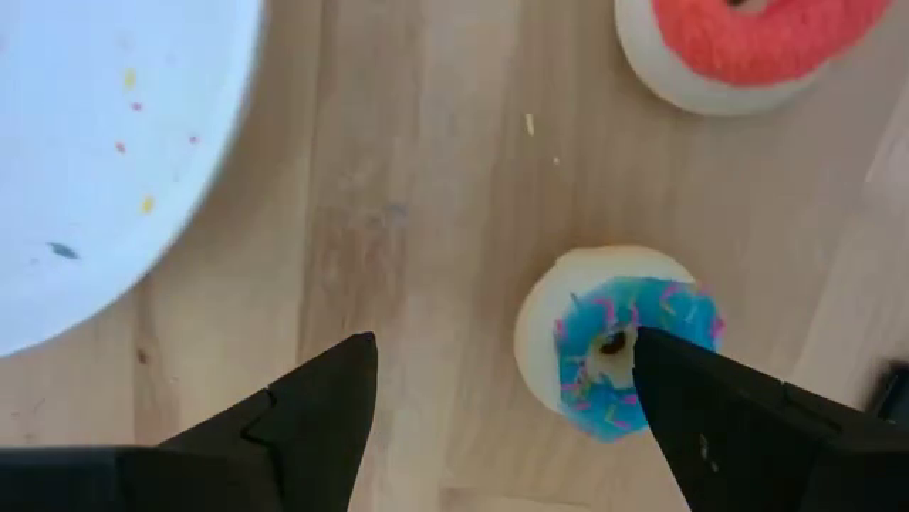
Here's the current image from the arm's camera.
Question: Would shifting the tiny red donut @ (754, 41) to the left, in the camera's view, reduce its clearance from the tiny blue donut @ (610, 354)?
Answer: Yes

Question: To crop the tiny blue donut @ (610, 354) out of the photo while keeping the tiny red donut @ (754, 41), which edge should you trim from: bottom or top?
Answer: Bottom

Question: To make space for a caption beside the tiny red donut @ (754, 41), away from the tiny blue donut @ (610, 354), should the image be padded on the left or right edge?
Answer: Right

